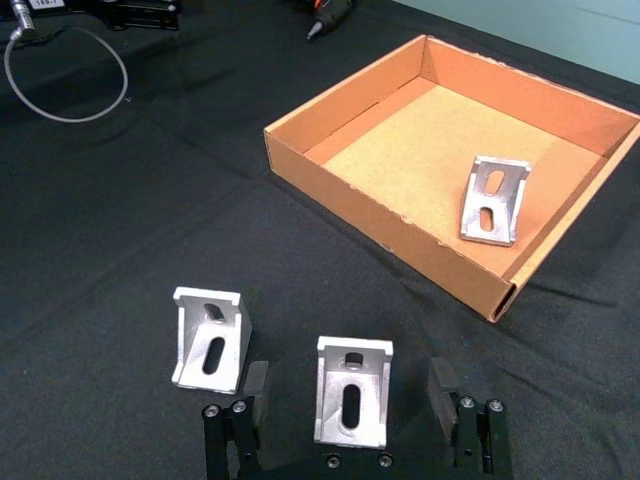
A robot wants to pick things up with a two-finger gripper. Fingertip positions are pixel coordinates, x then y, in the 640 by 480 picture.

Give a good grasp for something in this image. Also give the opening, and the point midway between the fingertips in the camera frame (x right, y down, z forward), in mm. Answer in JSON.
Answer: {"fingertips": [[452, 198], [528, 208]], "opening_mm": 51, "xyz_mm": [118, -26, 270]}

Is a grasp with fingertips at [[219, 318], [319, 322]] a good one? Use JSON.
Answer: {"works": false, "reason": "finger_hits_object"}

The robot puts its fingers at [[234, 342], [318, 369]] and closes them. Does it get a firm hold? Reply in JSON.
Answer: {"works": false, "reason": "finger_hits_object"}

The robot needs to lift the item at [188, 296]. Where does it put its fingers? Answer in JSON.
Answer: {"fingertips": [[163, 342], [261, 356]]}

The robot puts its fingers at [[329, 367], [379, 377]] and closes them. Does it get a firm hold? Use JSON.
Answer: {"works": false, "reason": "too_narrow"}

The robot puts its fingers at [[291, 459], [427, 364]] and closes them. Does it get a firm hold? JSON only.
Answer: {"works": true}

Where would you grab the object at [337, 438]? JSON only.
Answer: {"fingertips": [[296, 391], [409, 401]]}

